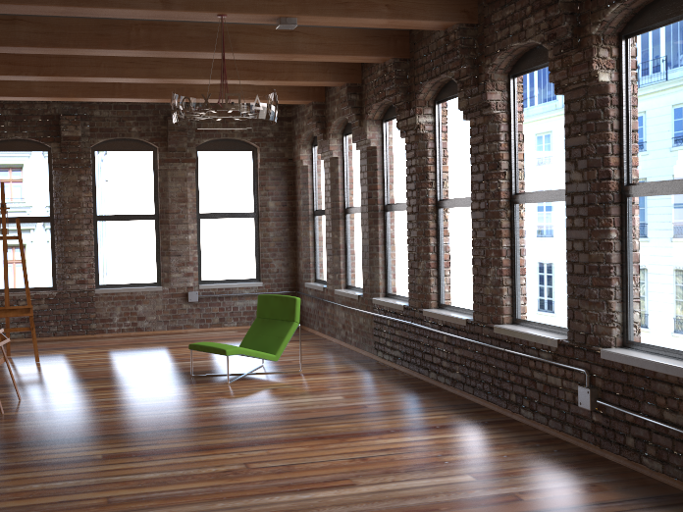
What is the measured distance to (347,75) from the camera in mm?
9805

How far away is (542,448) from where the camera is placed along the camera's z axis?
5.85m

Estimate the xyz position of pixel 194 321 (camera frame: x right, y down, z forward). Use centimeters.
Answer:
(-216, 96, 1274)

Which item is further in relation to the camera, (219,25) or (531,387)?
(219,25)

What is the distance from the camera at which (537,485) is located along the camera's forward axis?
5.06 metres

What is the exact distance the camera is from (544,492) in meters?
4.91

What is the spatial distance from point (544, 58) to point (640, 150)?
1322 mm

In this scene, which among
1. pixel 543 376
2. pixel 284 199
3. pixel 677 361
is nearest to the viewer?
pixel 677 361

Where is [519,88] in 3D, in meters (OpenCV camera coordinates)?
(1.41, -1.32, 6.93)

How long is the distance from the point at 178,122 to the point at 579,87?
2956 mm

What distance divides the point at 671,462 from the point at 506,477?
93 centimetres

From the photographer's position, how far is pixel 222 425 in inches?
264

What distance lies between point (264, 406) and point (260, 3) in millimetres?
3287

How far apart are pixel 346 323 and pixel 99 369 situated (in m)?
3.08

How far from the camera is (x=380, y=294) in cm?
987

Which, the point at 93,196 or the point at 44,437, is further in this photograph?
the point at 93,196

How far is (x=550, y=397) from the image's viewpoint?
6.27 metres

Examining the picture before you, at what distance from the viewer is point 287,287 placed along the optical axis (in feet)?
43.1

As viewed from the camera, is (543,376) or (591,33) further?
(543,376)

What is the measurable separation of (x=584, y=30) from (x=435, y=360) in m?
3.61

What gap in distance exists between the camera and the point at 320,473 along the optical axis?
17.6 ft

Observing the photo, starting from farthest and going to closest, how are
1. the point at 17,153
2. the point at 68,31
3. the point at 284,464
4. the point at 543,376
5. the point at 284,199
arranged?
the point at 284,199 > the point at 17,153 > the point at 68,31 > the point at 543,376 > the point at 284,464

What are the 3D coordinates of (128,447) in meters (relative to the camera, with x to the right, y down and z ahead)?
(-1.50, 1.35, 6.05)
